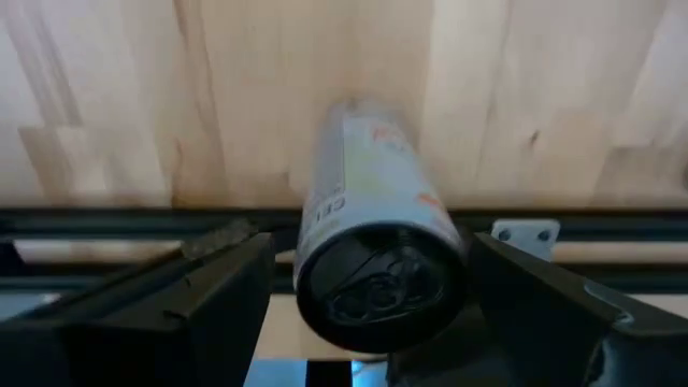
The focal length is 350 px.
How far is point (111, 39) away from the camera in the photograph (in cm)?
21.7

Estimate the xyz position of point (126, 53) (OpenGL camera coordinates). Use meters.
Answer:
(-0.135, 0.088, -0.221)

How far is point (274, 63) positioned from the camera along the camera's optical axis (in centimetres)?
22.5

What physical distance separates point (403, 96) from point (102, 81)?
199mm

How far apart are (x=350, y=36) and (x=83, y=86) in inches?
7.07

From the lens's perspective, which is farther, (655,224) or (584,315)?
(655,224)

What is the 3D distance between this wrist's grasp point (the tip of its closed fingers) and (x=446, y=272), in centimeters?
2.3

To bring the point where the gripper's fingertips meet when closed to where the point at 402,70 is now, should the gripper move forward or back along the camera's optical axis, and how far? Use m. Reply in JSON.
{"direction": "forward", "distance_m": 0.118}

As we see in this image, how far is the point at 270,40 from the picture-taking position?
0.717ft

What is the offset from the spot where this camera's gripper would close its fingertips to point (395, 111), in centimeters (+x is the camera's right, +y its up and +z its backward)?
(2.8, 7.3, -13.0)

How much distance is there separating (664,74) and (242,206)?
307mm

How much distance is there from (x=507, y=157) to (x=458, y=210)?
0.173ft

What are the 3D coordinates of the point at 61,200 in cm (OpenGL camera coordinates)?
(-21.5, -0.7, -27.0)

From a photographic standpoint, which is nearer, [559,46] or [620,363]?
[620,363]

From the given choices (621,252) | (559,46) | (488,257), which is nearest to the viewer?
(488,257)

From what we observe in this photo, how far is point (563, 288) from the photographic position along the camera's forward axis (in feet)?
0.23

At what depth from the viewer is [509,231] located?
25.9 cm

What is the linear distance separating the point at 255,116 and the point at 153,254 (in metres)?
0.14

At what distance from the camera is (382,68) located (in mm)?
227

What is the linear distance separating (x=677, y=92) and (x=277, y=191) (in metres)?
0.28

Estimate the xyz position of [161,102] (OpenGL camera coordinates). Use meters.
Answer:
(-0.120, 0.060, -0.236)

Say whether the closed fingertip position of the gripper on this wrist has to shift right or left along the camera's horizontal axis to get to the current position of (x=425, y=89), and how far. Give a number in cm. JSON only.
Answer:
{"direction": "right", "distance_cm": 4.7}

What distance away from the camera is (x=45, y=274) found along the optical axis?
0.914 ft

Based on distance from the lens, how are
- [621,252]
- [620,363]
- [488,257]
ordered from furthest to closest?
[621,252], [488,257], [620,363]

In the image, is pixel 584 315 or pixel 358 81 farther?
pixel 358 81

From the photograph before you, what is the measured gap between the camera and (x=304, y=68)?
0.743ft

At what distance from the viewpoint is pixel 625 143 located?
9.89 inches
